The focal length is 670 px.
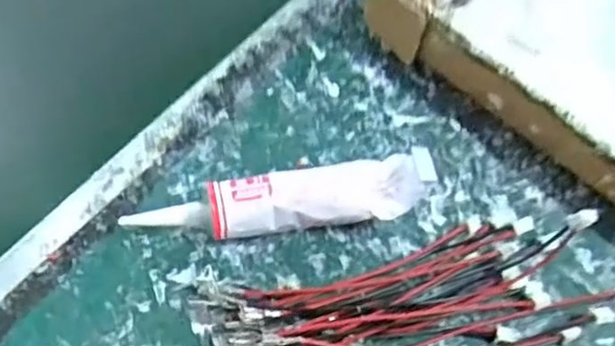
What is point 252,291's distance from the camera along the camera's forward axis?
290mm

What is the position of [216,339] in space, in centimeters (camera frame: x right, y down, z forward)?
(-3.9, 7.1, 28.0)

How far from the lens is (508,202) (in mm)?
321

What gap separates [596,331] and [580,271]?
0.089 feet

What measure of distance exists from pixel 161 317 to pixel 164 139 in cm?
8.7

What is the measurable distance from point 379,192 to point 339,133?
0.133 ft

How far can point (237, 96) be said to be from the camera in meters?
0.334

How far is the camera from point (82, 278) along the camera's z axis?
29.0cm

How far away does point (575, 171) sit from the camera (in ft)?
1.054

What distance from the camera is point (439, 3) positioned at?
0.363 m

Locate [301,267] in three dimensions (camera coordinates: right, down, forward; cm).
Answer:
(-0.3, 4.3, 30.0)

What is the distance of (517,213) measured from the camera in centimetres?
32.1

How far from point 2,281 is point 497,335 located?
0.219 m

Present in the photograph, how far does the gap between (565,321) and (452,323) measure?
0.157 ft

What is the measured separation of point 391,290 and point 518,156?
0.091 metres

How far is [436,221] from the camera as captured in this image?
313mm

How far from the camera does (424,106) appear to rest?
338 millimetres

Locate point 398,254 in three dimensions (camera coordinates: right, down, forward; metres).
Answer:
(0.040, 0.038, 0.305)
